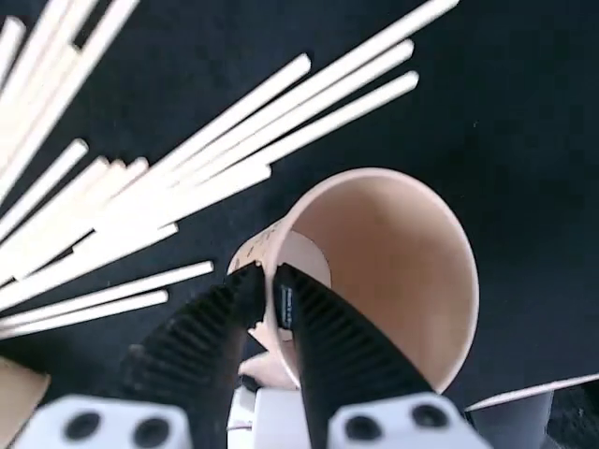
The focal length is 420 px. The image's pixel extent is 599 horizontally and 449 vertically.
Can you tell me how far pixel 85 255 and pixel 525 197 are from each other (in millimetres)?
219

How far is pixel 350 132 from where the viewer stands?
0.601 ft

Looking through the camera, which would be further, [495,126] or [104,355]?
[104,355]

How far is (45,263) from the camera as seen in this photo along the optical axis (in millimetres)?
233

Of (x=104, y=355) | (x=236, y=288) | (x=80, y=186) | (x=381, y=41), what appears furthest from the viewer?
(x=104, y=355)

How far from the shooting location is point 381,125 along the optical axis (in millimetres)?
181

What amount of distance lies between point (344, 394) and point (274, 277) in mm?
51

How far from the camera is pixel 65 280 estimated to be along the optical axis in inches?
9.37

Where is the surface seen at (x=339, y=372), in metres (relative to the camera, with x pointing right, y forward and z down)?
(0.010, 0.092, 0.033)

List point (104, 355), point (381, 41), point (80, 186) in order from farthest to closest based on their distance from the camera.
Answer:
1. point (104, 355)
2. point (80, 186)
3. point (381, 41)

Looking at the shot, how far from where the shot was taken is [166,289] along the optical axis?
237mm

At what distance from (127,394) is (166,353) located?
0.012 meters

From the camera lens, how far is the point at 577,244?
20.2 centimetres

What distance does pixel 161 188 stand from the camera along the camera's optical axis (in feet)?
0.660

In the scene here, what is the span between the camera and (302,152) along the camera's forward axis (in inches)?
7.47

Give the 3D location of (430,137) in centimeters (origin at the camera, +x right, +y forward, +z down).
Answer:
(5.8, 18.1, -3.5)

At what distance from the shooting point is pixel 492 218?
19.9cm

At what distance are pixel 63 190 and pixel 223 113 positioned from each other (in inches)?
3.61

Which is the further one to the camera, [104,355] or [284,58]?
[104,355]

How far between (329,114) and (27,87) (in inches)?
5.18

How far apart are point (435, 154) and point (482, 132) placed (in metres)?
0.020

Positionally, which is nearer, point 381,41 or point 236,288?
point 236,288

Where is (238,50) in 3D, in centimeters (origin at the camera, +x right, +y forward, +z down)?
(-2.2, 17.0, -6.7)
